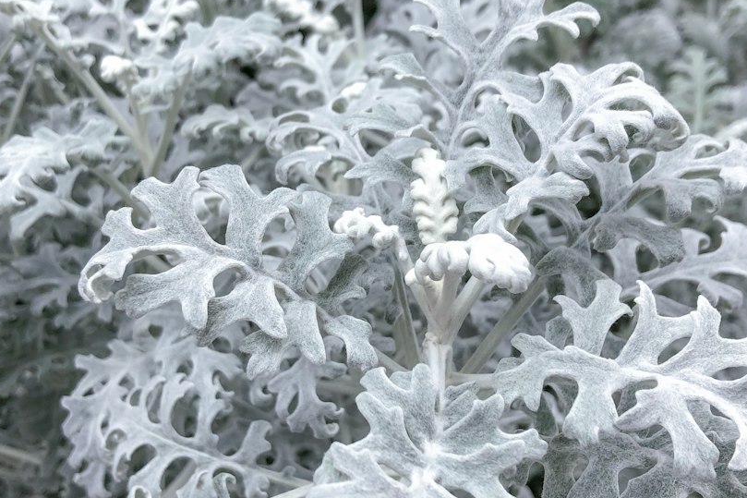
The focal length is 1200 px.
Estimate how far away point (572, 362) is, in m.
0.336
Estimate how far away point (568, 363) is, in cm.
33.6
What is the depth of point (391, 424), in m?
0.320
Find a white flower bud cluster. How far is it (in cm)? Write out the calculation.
Pixel: (475, 262)
Opposite edges: (416, 261), (531, 266)
Span in pixels = sqrt((531 - 416)^2 + (266 - 261)^2) = 115 px
Real span ≈ 3.1 cm
Distance from the camera = focal length * real span / span in pixels = 1200 * 3.1 / 115 = 32.3 cm
